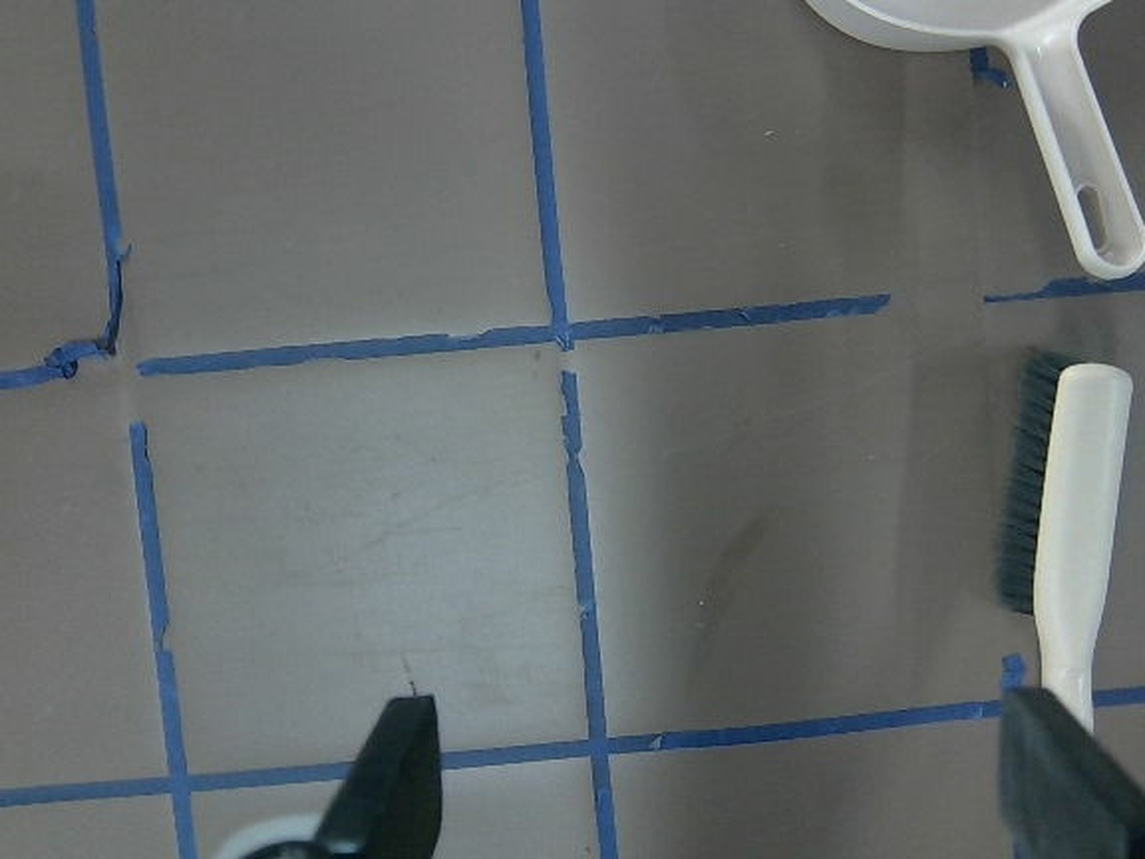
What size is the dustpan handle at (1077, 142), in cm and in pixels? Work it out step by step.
Physical size ≈ 12.7 cm
Opposite edges: (1040, 34), (1123, 277)
Size in the image = √((1123 - 1040)² + (277 - 34)²) = 257 px
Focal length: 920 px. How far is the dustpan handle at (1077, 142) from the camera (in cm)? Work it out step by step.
Depth = focal length · physical size / size in the image = 920 · 12.7 / 257 = 45.5 cm
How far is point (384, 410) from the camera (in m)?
0.513
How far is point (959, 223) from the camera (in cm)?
51.3
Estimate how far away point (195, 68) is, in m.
0.499
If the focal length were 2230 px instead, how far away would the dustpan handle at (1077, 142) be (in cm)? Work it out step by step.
Depth = focal length · physical size / size in the image = 2230 · 12.7 / 257 = 110.2 cm
